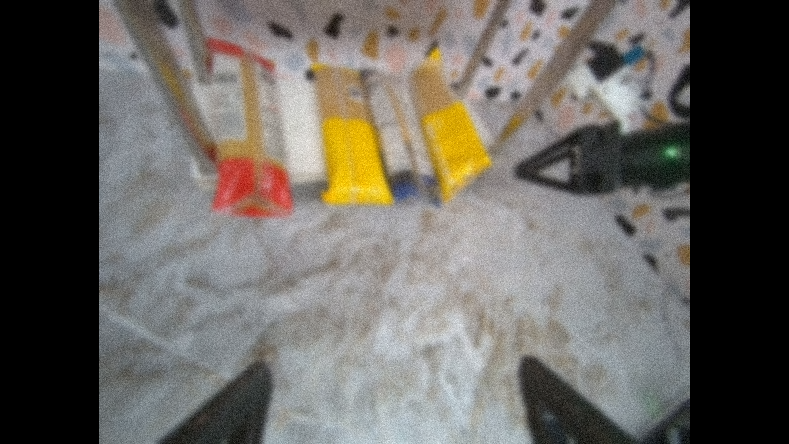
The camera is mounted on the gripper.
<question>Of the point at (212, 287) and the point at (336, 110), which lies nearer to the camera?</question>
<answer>The point at (212, 287)</answer>
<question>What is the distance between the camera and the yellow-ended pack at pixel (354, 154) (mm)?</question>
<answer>342 mm</answer>
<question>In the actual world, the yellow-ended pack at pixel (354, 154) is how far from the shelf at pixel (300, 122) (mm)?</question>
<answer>114 mm</answer>
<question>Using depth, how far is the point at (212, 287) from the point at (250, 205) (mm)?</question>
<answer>109 mm</answer>
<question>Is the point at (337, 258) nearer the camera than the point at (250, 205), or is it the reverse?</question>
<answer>The point at (250, 205)</answer>
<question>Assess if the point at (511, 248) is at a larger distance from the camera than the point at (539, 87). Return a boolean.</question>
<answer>True</answer>
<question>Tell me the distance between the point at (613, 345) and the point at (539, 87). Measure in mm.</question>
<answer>416 mm</answer>
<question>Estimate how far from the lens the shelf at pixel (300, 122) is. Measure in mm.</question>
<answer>388 mm</answer>
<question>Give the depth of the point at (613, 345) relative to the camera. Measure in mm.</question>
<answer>410 mm</answer>
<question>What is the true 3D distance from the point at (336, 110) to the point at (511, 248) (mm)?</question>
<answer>374 mm</answer>
